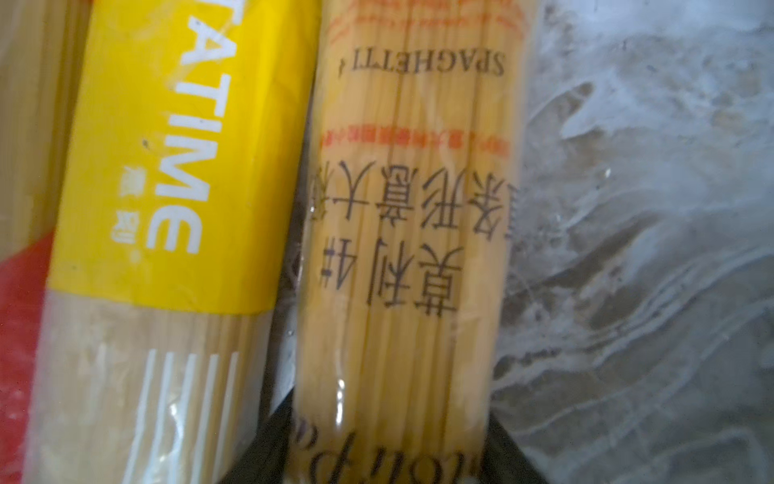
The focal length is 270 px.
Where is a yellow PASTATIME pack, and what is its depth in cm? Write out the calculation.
Location: (192, 111)
Opposite edges: (73, 129), (297, 164)
Apparent size = √((297 − 73)² + (164 − 129)²) = 227 px
Physical size ≈ 7.4 cm
Depth = focal length × physical size / apparent size = 270 × 7.4 / 227 = 8.8 cm
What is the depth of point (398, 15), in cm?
6.8
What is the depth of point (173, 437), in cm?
7.7
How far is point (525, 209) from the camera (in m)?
0.099
